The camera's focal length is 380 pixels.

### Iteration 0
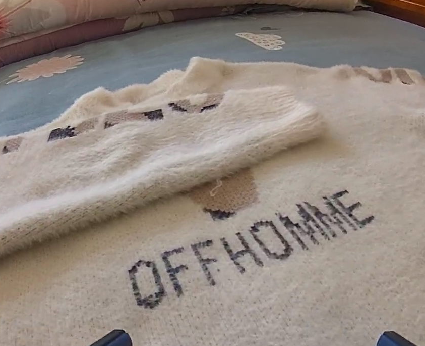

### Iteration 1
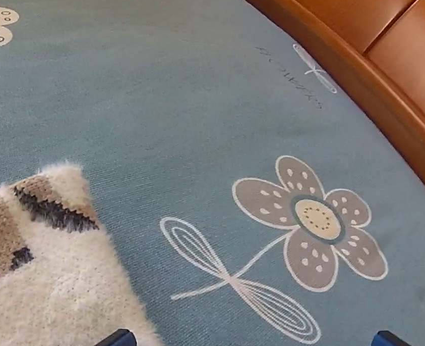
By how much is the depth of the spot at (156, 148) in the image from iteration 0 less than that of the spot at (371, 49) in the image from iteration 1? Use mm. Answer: 262mm.
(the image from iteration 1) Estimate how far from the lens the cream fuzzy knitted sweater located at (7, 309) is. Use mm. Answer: 135mm.
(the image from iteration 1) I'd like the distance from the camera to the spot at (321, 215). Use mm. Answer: 326mm.
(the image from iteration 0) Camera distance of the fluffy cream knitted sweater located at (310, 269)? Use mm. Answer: 190mm.
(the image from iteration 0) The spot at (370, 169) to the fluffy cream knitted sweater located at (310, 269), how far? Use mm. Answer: 111mm.
